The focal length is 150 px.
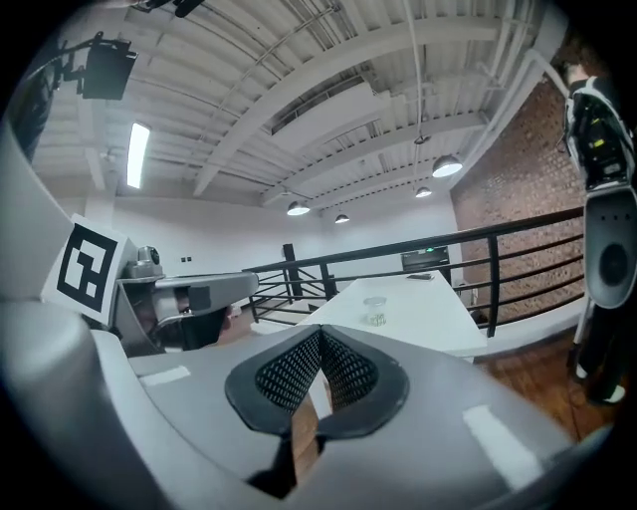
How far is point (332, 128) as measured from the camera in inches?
69.62

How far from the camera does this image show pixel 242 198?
372.6 centimetres

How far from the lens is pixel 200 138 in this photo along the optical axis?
1.58 m

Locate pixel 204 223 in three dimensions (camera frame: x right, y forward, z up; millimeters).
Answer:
(-2620, 2883, 640)

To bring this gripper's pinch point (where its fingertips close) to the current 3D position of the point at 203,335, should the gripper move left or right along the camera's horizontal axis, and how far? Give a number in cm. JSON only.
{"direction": "left", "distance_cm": 12.2}

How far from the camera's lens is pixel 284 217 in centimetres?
501.7

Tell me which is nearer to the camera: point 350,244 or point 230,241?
point 230,241

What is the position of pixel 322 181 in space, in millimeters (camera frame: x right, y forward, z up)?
(84, 4336, 2140)

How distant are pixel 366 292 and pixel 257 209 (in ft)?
13.77

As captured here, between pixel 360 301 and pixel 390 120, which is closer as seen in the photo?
pixel 360 301

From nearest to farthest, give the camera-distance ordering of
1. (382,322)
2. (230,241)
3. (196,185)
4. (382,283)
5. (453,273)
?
(382,322) < (382,283) < (196,185) < (230,241) < (453,273)

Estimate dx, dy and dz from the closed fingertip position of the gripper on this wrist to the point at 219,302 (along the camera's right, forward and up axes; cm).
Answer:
(-8.8, 1.6, 0.5)

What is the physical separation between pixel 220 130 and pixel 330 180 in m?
3.30

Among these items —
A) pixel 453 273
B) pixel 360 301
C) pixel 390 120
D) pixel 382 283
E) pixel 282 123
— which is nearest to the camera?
pixel 360 301

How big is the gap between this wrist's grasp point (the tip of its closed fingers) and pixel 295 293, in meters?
3.17

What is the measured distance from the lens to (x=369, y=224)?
236.75 inches

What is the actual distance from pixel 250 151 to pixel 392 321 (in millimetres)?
3198

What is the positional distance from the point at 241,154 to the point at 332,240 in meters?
4.92

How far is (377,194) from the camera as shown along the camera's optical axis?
5.59 m

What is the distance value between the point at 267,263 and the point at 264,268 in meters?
2.37

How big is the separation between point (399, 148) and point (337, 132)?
2054mm

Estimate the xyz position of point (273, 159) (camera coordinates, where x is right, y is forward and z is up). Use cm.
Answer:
(-97.8, 276.7, 191.5)

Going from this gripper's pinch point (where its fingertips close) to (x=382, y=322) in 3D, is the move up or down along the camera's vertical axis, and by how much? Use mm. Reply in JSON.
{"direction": "down", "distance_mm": 174}

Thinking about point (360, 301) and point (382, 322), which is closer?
point (382, 322)

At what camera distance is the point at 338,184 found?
474.8 centimetres

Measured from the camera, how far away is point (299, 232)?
563.2 centimetres

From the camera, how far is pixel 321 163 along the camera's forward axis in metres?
3.09
